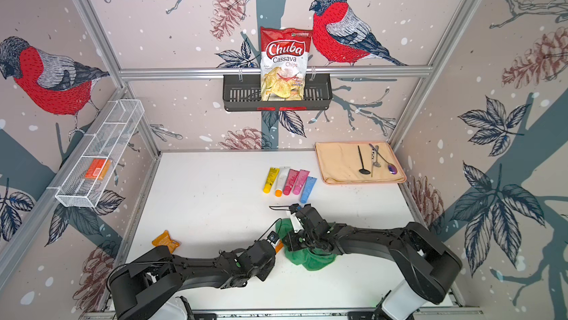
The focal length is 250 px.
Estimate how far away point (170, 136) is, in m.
1.22
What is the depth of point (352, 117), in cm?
116.5
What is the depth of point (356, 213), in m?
1.00
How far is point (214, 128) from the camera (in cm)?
119.1
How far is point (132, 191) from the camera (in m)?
1.14
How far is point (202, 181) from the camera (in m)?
1.09
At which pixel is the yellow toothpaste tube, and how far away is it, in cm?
(273, 173), 112.7 cm
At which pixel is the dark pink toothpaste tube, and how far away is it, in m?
(292, 174), 1.124 m
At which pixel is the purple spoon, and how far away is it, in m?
(393, 170), 1.148 m
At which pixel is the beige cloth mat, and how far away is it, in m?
(340, 162), 1.196 m
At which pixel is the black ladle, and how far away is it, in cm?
(363, 171), 113.5 cm
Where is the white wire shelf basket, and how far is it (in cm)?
(120, 120), 91.4 cm
